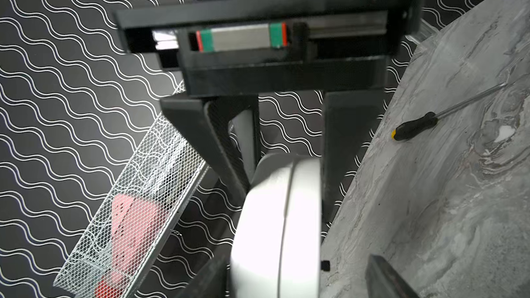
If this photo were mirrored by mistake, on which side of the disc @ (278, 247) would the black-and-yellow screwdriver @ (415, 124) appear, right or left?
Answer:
left
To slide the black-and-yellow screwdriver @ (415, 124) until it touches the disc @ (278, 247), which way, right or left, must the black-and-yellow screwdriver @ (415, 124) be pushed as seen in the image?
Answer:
left
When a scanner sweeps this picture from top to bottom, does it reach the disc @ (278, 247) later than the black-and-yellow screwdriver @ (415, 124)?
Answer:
yes
